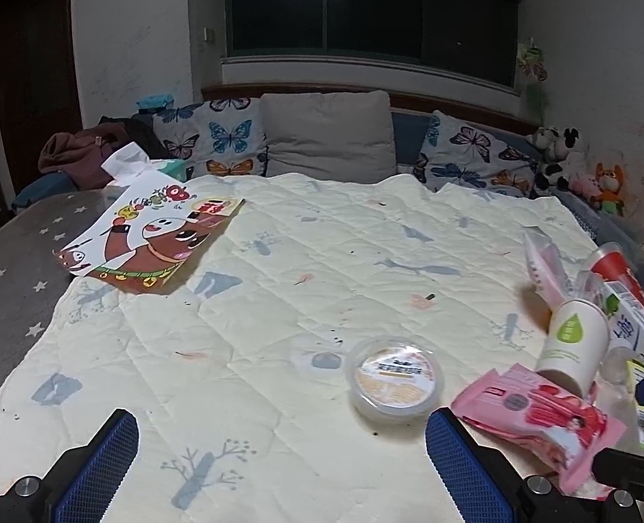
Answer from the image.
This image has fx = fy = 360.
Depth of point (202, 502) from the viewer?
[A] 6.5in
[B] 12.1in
A
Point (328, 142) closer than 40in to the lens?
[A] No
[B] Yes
A
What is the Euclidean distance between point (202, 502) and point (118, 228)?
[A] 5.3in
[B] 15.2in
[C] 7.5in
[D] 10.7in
B
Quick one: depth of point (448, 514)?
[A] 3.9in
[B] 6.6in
B
